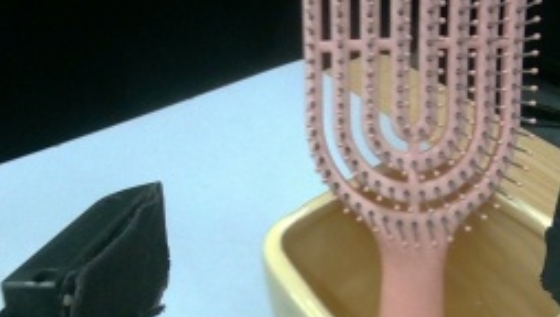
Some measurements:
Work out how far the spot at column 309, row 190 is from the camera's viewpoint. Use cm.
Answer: Approximately 33.5 cm.
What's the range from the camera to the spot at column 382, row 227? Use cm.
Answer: Depth: 14.8 cm.
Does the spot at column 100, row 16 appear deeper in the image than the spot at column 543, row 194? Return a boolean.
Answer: true
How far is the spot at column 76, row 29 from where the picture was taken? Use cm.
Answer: The depth is 63.8 cm.
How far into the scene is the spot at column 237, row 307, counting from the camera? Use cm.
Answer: The depth is 26.4 cm.
